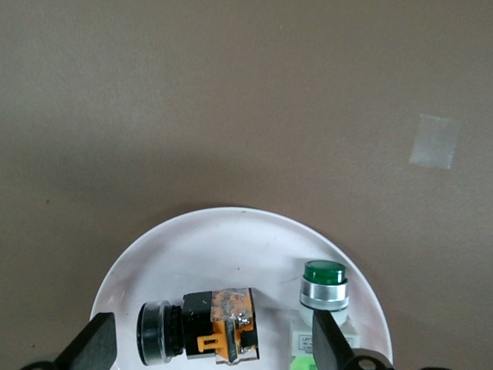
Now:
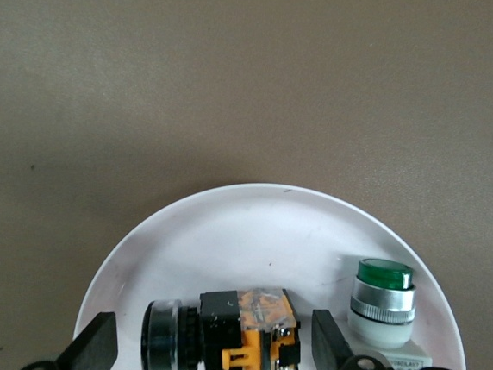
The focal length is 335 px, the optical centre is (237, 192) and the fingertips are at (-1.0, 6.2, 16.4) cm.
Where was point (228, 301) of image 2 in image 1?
[203, 300]
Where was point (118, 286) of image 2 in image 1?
[120, 292]
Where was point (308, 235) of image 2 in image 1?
[266, 244]
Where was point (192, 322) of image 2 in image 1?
[175, 317]
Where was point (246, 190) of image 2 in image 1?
[213, 213]
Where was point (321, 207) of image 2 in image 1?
[275, 222]
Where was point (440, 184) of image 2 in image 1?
[369, 196]
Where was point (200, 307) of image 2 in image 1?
[183, 305]
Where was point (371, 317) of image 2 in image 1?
[314, 307]
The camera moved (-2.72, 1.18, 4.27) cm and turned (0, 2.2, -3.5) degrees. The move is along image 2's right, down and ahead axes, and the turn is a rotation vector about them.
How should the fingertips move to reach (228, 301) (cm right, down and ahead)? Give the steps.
Same point in image 1: (203, 300)
Lens distortion: small
Without the rotation = (203, 300) rotated by (0, -2.2, 3.5) degrees = (183, 298)
Parallax in x = 183 - 228 = -45 px
Pixels from centre = 183 - 237 = -54 px
Depth = (focal length * move right - pixels from centre * move ahead) / parallax = (335 * (-2.72) - (-54) * 4.27) / (-45) = (-911.2 - (-230.58)) / (-45) = -680.62 / (-45) = 15.1 cm
Right of the camera = (x - centre x) * depth / focal length = (228 - 237) * 15.1 / 335 = -0.4 cm
Down from the camera = (y - centre y) * depth / focal length = (301 - 192) * 15.1 / 335 = 4.9 cm
From the fingertips = (right, down, depth) - fingertips = (-0.4, 4.9, 15.1) - (-1.0, 6.2, 16.4) = (0.6, -1.3, -1.3) cm
Between the fingers? maybe
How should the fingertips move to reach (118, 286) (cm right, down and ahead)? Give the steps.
Same point in image 1: (120, 292)
Lens distortion: small
Without the rotation = (120, 292) rotated by (0, -2.2, 3.5) degrees = (99, 286)
Parallax in x = 99 - 118 = -19 px
Pixels from centre = 99 - 237 = -138 px
Depth = (focal length * move right - pixels from centre * move ahead) / parallax = (335 * (-2.72) - (-138) * 4.27) / (-19) = (-911.2 - (-589.26)) / (-19) = -321.94 / (-19) = 16.9 cm
Right of the camera = (x - centre x) * depth / focal length = (118 - 237) * 16.9 / 335 = -6.0 cm
Down from the camera = (y - centre y) * depth / focal length = (286 - 192) * 16.9 / 335 = 4.7 cm
From the fingertips = (right, down, depth) - fingertips = (-6.0, 4.7, 16.9) - (-1.0, 6.2, 16.4) = (-5.0, -1.5, 0.5) cm
Between the fingers? maybe
